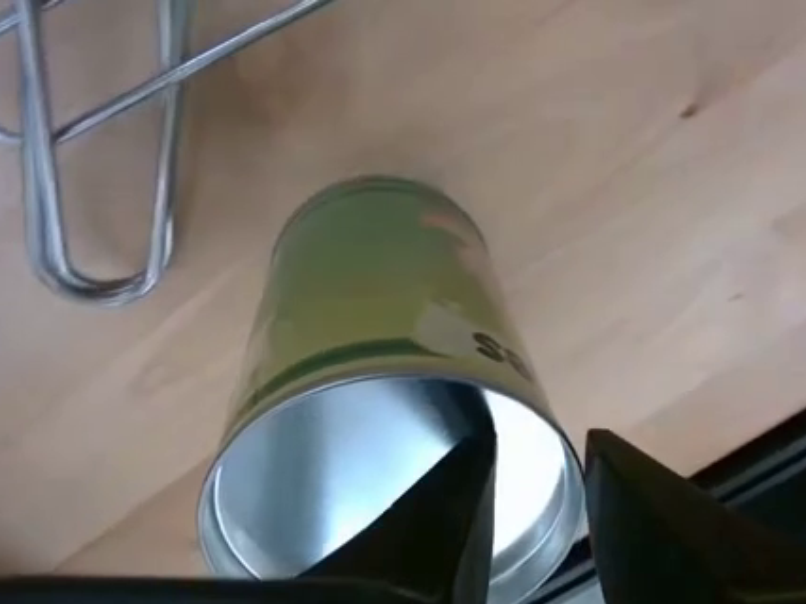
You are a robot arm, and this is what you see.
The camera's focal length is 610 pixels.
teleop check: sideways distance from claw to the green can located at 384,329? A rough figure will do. 3cm to the left
